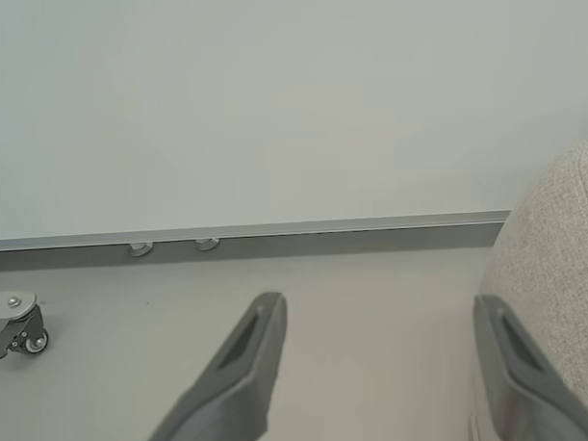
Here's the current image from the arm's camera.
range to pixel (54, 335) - 67.2 cm
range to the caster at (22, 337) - 62.3 cm
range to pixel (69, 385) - 59.9 cm
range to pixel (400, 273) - 63.0 cm
